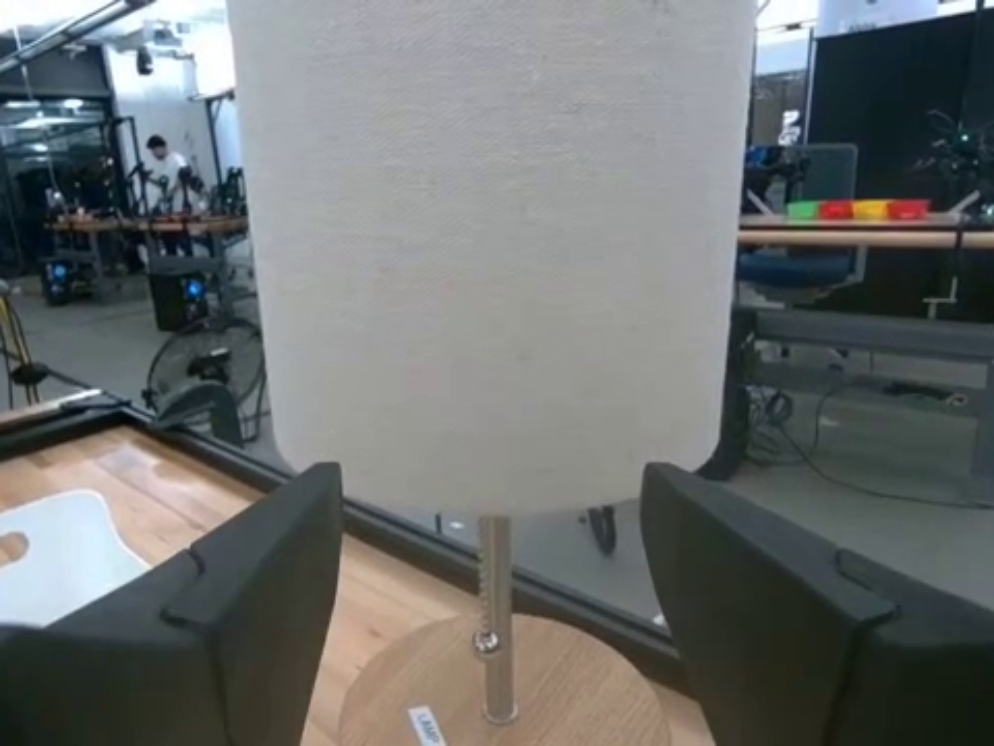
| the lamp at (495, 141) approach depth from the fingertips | 86 mm |
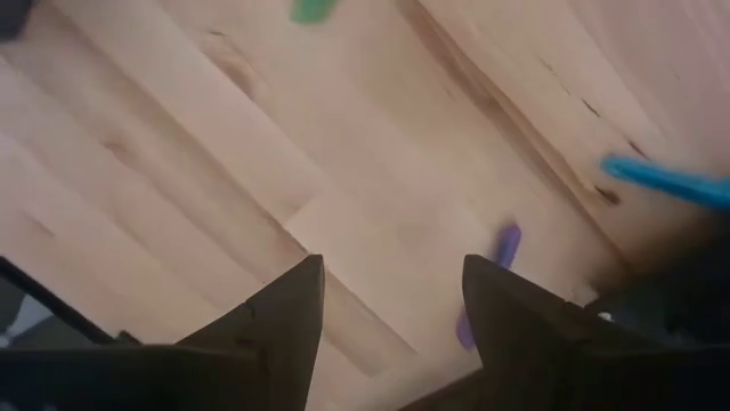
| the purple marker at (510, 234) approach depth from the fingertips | 93 mm |
